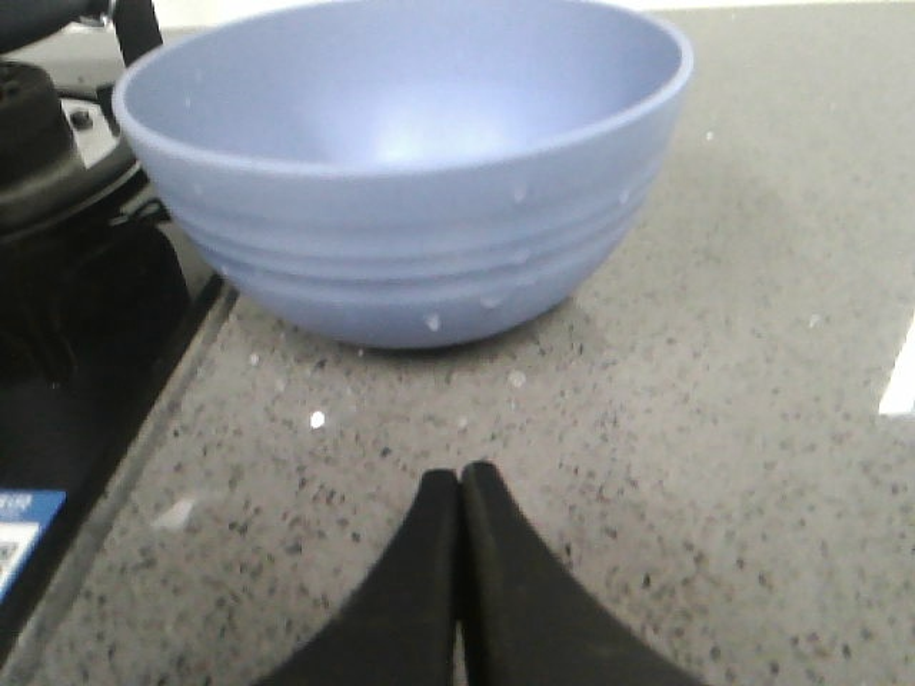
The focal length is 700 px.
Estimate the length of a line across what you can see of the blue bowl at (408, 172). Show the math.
True size ≈ 11.7 cm
Edges: (149, 173), (655, 173)
Size in the image = 655 - 149 = 506 px
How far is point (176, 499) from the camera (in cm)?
16.6
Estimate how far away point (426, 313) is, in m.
0.17
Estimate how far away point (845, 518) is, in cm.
15.4
